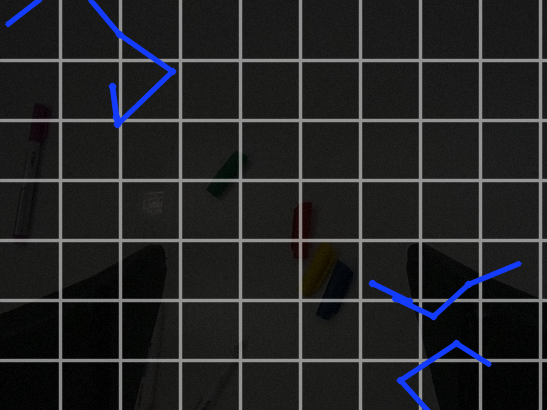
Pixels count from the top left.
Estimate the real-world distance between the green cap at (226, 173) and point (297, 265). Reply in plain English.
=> Straight-line distance, the green cap at (226, 173) to point (297, 265): 9.3 cm.
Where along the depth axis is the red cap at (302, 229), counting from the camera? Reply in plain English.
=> The distance between the lens and the red cap at (302, 229) is 30.0 cm.
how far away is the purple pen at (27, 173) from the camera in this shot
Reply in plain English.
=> Along the camera's viewing axis, the purple pen at (27, 173) is 39.0 cm out.
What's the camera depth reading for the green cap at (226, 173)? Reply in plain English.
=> From where the picture was taken, the green cap at (226, 173) is about 33.1 cm away.
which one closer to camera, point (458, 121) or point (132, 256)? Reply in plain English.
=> In the comparison between point (458, 121) and point (132, 256), the closer to the camera is point (132, 256).
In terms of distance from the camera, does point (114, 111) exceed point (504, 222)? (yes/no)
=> Yes
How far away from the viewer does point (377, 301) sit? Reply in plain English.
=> Point (377, 301) has a depth from the camera of 28.0 cm.
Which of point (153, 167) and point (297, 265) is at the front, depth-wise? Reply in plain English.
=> Of point (153, 167) and point (297, 265), the one in front from the camera's view is point (297, 265).
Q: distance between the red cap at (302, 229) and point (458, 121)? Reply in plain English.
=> A string stretched from the red cap at (302, 229) to point (458, 121) would measure 14.1 cm.
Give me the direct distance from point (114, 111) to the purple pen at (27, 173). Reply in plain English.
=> A string stretched from point (114, 111) to the purple pen at (27, 173) would measure 10.1 cm.
